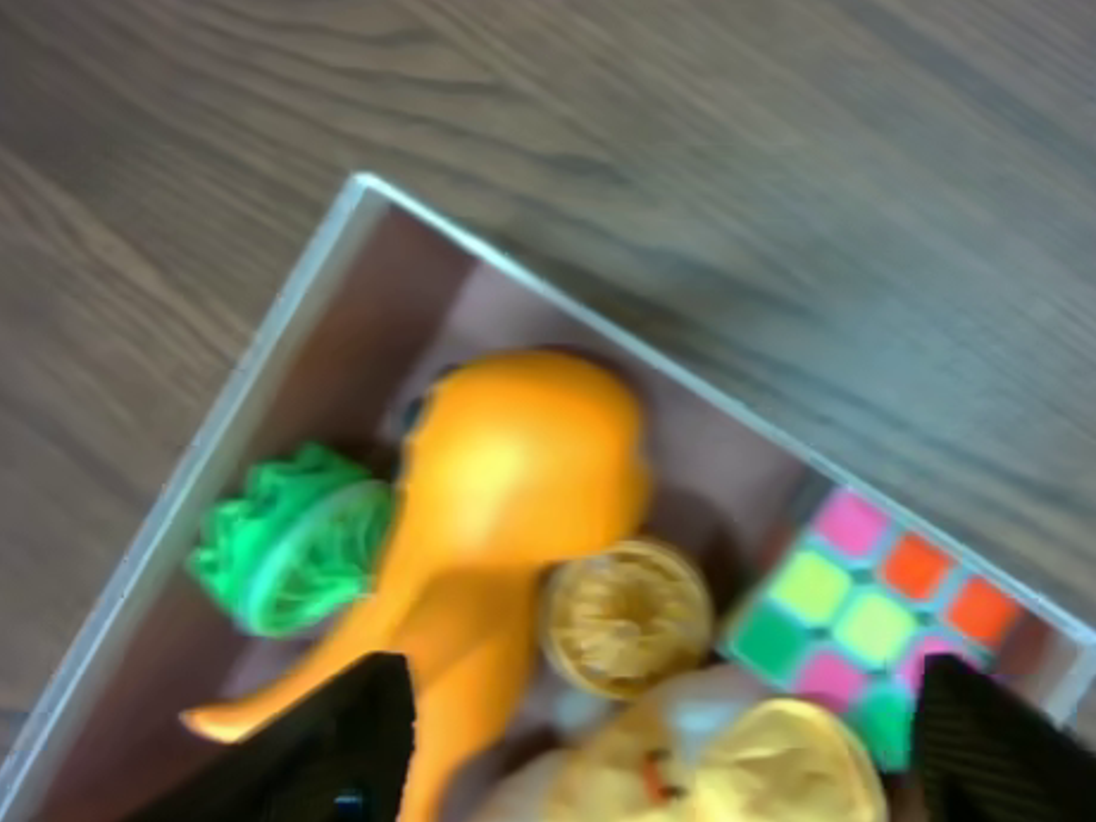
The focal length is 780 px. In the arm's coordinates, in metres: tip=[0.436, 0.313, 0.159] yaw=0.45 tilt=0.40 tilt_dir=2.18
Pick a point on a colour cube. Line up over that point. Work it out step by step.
Colour cube: pixel (873, 613)
Where the gripper would land: (686, 504)
Offset right in the image ≈ 0.049 m
Offset up in the image ≈ -0.018 m
Image right, in the arm's axes = (cos(yaw), sin(yaw)) = (cos(0.45), sin(0.45)) = (0.900, 0.435)
Image up, in the arm's axes = (-sin(yaw), cos(yaw)) = (-0.435, 0.900)
Move = offset right × image right + offset up × image up = 0.049 × (0.900, 0.435) + (-0.018) × (-0.435, 0.900) = (0.052, 0.005) m
Goal = tip + move = (0.436, 0.313) + (0.052, 0.005) = (0.488, 0.318) m
Distance to move = √(0.052² + 0.005²) = 0.052 m
Already lined up (within 0.02 m)? 0.052 ≥ 0.02, so no
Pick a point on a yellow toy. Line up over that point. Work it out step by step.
Yellow toy: pixel (766, 770)
Where the gripper would land: (686, 504)
Offset right in the image ≈ 0.022 m
Offset up in the image ≈ -0.056 m
Image right, in the arm's axes = (cos(yaw), sin(yaw)) = (cos(0.45), sin(0.45)) = (0.900, 0.435)
Image up, in the arm's axes = (-sin(yaw), cos(yaw)) = (-0.435, 0.900)
Move = offset right × image right + offset up × image up = 0.022 × (0.900, 0.435) + (-0.056) × (-0.435, 0.900) = (0.044, -0.041) m
Goal = tip + move = (0.436, 0.313) + (0.044, -0.041) = (0.480, 0.272) m
Distance to move = √(0.044² + (-0.041)²) = 0.060 m
Already lined up (within 0.02 m)? 0.060 ≥ 0.02, so no
